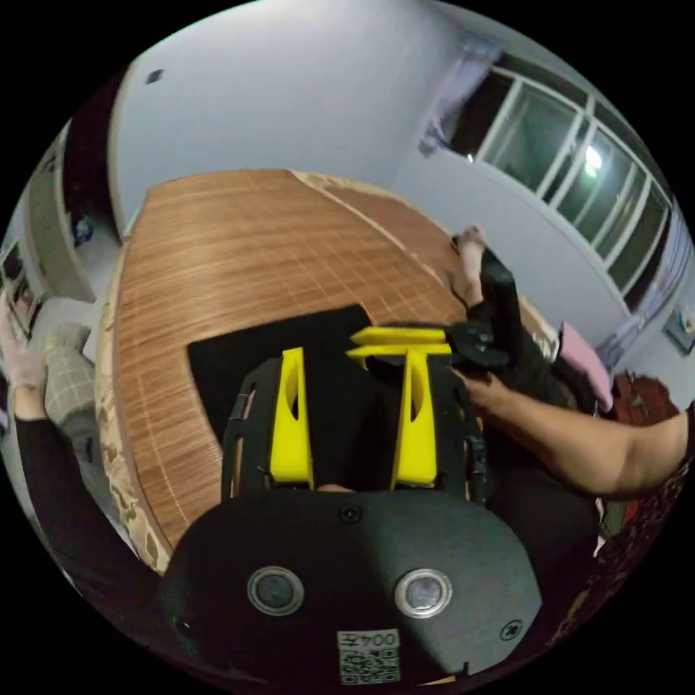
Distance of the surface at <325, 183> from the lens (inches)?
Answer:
42.5 inches
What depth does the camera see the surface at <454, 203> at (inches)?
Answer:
74.7 inches
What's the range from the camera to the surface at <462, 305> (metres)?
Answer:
0.661 metres
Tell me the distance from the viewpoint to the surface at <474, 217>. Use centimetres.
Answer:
181.2 centimetres
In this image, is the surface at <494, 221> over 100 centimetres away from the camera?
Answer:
yes
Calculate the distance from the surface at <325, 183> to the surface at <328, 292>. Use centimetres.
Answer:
118.1 centimetres
